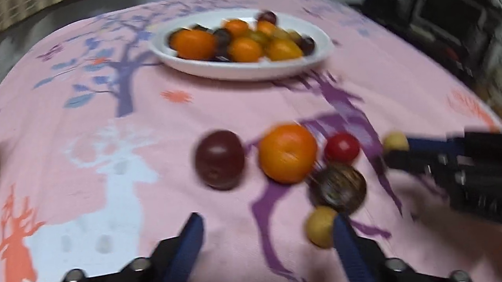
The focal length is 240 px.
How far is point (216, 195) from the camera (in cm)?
16.6
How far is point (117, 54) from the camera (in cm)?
30.1
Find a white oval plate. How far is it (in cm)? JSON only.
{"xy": [265, 70], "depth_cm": 23.2}
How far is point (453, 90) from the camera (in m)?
0.318
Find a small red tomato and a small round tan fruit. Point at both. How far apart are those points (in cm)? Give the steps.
Small red tomato: at (343, 146), depth ≈ 17.9 cm
Small round tan fruit: at (319, 225), depth ≈ 13.7 cm
Gap across the image ≈ 5.6 cm
Depth gap = 17.9 - 13.7 = 4.2 cm
Distance = sqrt(gap across the image^2 + depth gap^2) = sqrt(5.6^2 + 4.2^2) = 7.0 cm
